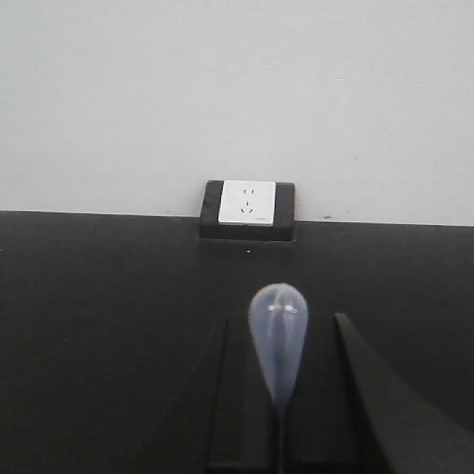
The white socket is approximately 9 centimetres in width.
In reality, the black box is 15 centimetres wide.
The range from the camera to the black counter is 59 centimetres.
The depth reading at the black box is 77 centimetres.
